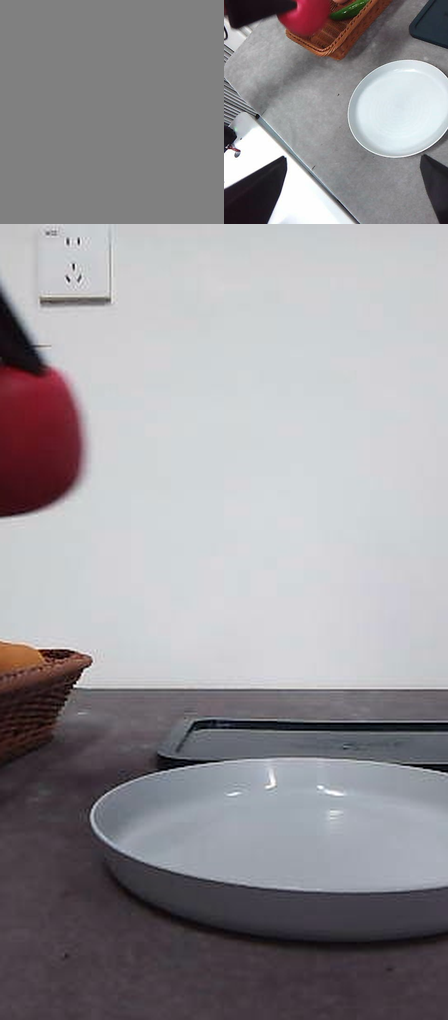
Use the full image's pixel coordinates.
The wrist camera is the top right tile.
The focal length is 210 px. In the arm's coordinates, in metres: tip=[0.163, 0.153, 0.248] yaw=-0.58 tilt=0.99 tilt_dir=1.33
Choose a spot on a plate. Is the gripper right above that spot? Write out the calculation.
Plate: at (402, 108)
Spot straight below the gripper: (424, 206)
Offset right in the image: about -0.009 m
Offset up in the image: about 0.157 m
Image right, in the arm's axes = (cos(yaw), sin(yaw)) = (cos(-0.58), sin(-0.58)) = (0.836, -0.548)
Image up, in the arm's axes = (-sin(yaw), cos(yaw)) = (0.548, 0.836)
Move = offset right * image right + offset up * image up = -0.009 * (0.836, -0.548) + 0.157 * (0.548, 0.836) = (0.079, 0.136) m
New position = tip + move = (0.163, 0.153) + (0.079, 0.136) = (0.242, 0.289) m
Length of the move = sqrt(0.079^2 + 0.136^2) = 0.157 m
Lined up (within 0.02 m)? 0.157 >= 0.02, so no
